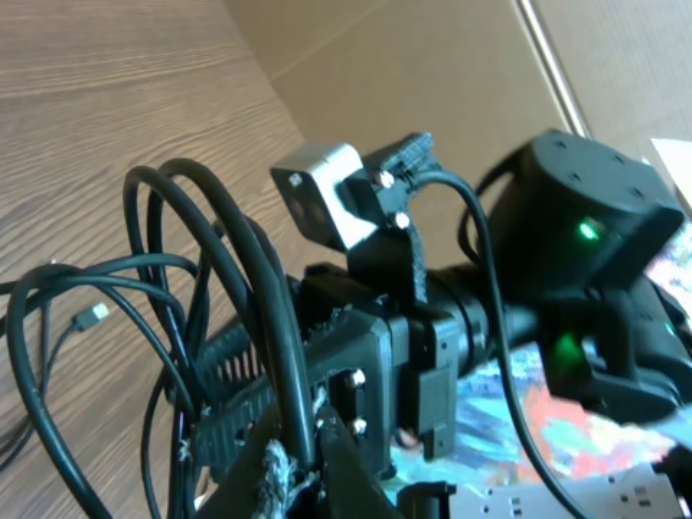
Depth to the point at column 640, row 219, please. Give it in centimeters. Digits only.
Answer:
20.2
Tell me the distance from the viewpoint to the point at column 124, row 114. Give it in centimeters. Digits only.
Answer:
53.3
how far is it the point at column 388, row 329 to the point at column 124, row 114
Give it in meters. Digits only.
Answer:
0.491
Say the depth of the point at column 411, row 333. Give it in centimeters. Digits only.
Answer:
18.8
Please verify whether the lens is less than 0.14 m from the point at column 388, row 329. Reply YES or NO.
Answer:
NO
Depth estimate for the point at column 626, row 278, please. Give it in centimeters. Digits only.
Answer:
22.9
